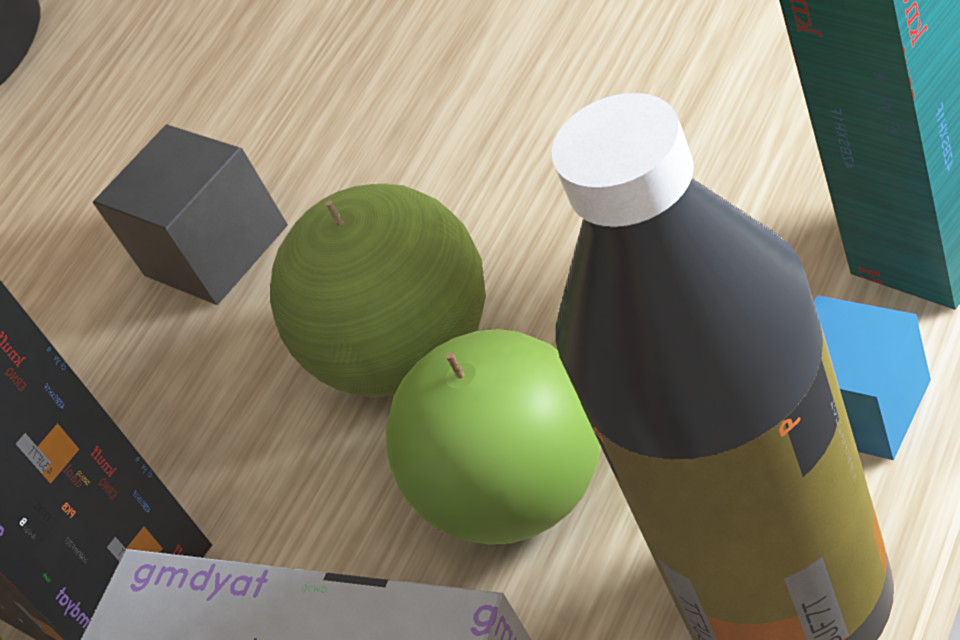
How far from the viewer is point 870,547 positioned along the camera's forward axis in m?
0.48

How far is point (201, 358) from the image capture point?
0.68 meters

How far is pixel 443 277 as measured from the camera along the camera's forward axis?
59.0 cm

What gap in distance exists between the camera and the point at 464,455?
0.53 metres

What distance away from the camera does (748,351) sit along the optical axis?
15.85 inches

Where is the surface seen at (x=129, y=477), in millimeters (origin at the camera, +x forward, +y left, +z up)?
(573, 119, -53)

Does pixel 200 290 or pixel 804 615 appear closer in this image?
pixel 804 615

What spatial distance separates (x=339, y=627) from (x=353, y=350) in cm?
14.0

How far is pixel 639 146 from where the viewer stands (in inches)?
15.00

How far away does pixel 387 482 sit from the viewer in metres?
0.61

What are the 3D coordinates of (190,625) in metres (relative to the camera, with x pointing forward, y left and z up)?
(0.489, 0.083, -0.088)

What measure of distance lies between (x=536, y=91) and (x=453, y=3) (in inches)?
3.41

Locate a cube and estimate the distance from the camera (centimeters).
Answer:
[875,370], 52.5 centimeters

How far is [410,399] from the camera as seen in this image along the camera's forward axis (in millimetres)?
544

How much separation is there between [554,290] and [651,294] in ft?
0.81

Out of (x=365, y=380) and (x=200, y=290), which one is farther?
(x=200, y=290)

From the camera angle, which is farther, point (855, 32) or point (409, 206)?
point (409, 206)

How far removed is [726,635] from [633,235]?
0.15 meters
